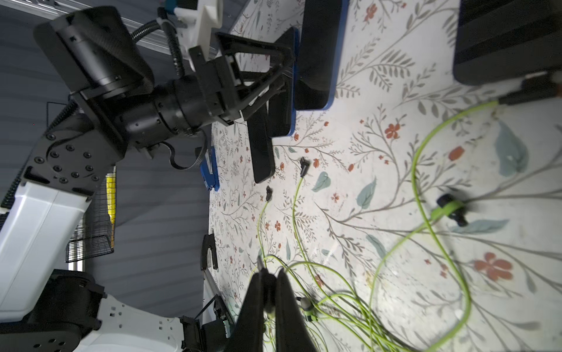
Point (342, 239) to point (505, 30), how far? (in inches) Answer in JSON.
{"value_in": 7.3}
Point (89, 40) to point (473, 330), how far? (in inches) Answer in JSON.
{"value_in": 13.9}
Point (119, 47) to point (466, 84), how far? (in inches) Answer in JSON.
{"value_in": 11.0}
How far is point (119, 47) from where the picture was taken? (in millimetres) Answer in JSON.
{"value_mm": 182}
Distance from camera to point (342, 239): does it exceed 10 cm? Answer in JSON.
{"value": true}
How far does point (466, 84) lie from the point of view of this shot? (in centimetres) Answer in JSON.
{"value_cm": 13.0}
